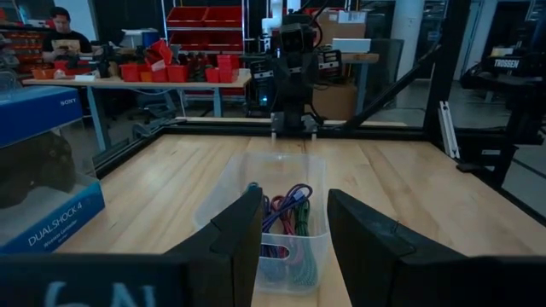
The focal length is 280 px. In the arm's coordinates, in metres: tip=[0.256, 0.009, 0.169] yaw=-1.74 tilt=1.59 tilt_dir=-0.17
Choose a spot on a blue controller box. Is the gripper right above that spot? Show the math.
Blue controller box: at (52, 199)
Going straight down, the gripper lands: below the picture
Offset right in the picture ≈ -0.293 m
Offset up in the picture ≈ 0.213 m
Picture right, in the arm's axes = (cos(yaw), sin(yaw)) = (cos(-1.74), sin(-1.74)) = (-0.168, -0.986)
Picture up, in the arm's axes = (-sin(yaw), cos(yaw)) = (0.986, -0.168)
Move = offset right × picture right + offset up × picture up = -0.293 × (-0.168, -0.986) + 0.213 × (0.986, -0.168) = (0.259, 0.253) m
Goal = tip + move = (0.256, 0.009) + (0.259, 0.253) = (0.515, 0.262) m
Length of the move = √(0.259² + 0.253²) = 0.362 m
Lined up (within 0.02 m)? 0.362 ≥ 0.02, so no
